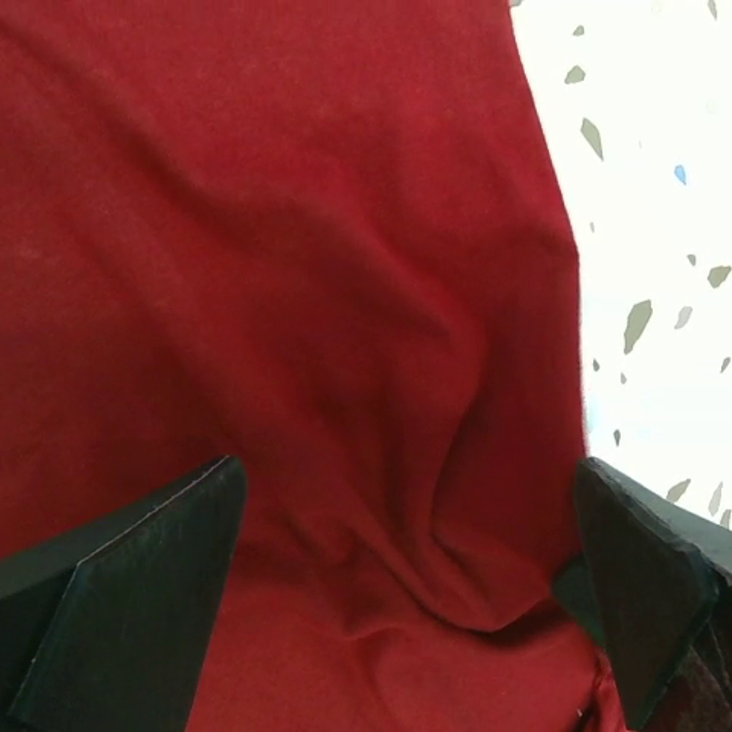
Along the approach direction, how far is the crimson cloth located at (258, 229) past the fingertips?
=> approximately 0.045 metres
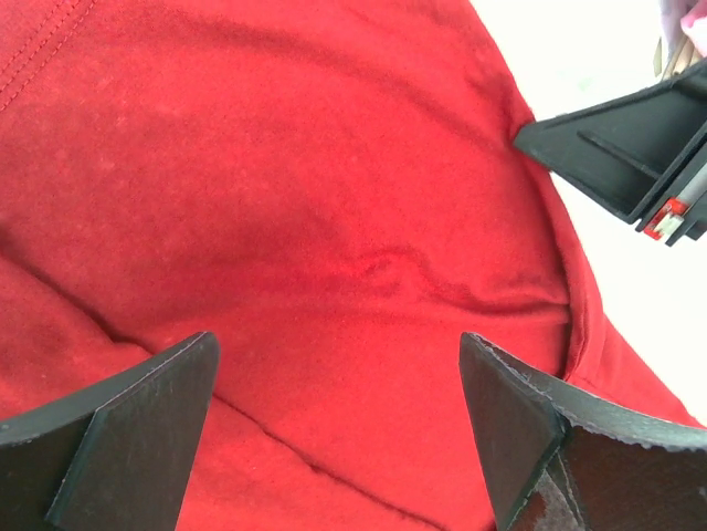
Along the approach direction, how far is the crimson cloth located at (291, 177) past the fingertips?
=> approximately 0.088 metres
